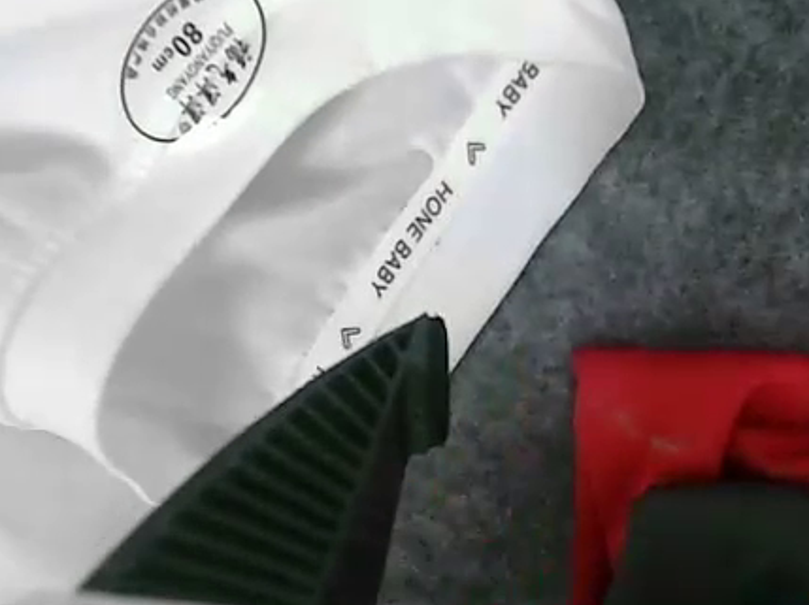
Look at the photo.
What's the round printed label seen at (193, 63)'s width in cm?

3.2 cm.

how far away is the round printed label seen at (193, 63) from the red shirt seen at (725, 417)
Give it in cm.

12.7 cm.

